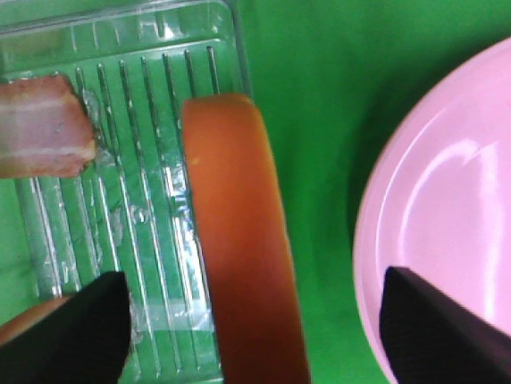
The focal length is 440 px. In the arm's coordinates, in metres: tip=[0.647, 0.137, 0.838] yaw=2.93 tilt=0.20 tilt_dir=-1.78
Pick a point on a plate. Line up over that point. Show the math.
Plate: pixel (450, 210)
Going straight down, the gripper lands at: (253, 300)
Gap right in the image ≈ 0.098 m
Gap up in the image ≈ 0.005 m
Image right, in the arm's axes = (cos(yaw), sin(yaw)) = (cos(2.93), sin(2.93)) = (-0.978, 0.210)
Image up, in the arm's axes = (-sin(yaw), cos(yaw)) = (-0.210, -0.978)
Move = gap right × image right + gap up × image up = 0.098 × (-0.978, 0.210) + 0.005 × (-0.210, -0.978) = (-0.097, 0.016) m
Goal = tip + move = (0.647, 0.137) + (-0.097, 0.016) = (0.550, 0.153) m
Length of the move = √((-0.097)² + 0.016²) = 0.098 m
Lined up before the move (within 0.02 m)? 0.098 ≥ 0.02, so no
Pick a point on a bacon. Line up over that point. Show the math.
Bacon: pixel (29, 123)
Going straight down, the gripper lands at: (253, 300)
Gap right in the image ≈ -0.109 m
Gap up in the image ≈ 0.043 m
Image right, in the arm's axes = (cos(yaw), sin(yaw)) = (cos(2.93), sin(2.93)) = (-0.978, 0.210)
Image up, in the arm's axes = (-sin(yaw), cos(yaw)) = (-0.210, -0.978)
Move = gap right × image right + gap up × image up = -0.109 × (-0.978, 0.210) + 0.043 × (-0.210, -0.978) = (0.098, -0.065) m
Goal = tip + move = (0.647, 0.137) + (0.098, -0.065) = (0.745, 0.072) m
Length of the move = √(0.098² + (-0.065)²) = 0.118 m
Lined up before the move (within 0.02 m)? 0.118 ≥ 0.02, so no
